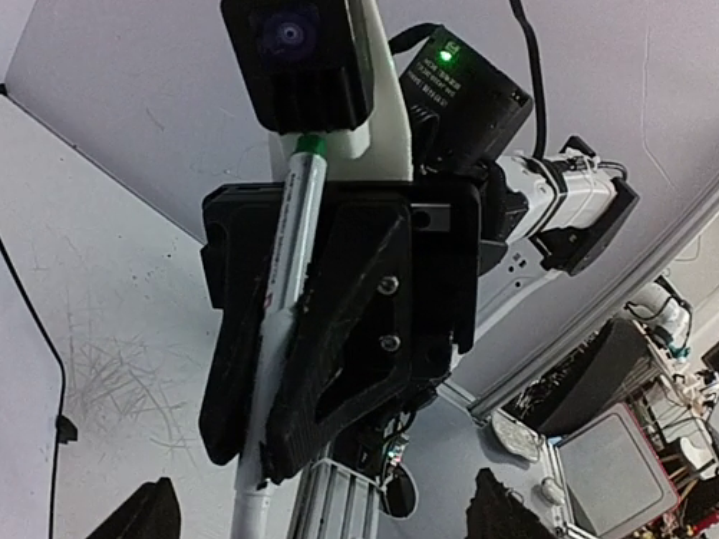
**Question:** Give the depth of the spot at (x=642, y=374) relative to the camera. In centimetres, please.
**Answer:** About 280.2 cm.

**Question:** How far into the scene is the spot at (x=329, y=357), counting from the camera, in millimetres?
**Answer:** Its depth is about 116 mm.

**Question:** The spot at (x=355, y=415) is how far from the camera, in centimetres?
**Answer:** The spot at (x=355, y=415) sits about 13.8 cm away.

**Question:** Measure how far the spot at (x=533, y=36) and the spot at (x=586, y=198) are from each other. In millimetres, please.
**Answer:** Straight line: 334 mm.

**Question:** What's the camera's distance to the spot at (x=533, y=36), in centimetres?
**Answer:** I'd say 58.7 cm.

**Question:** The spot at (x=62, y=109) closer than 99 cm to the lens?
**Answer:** Yes.

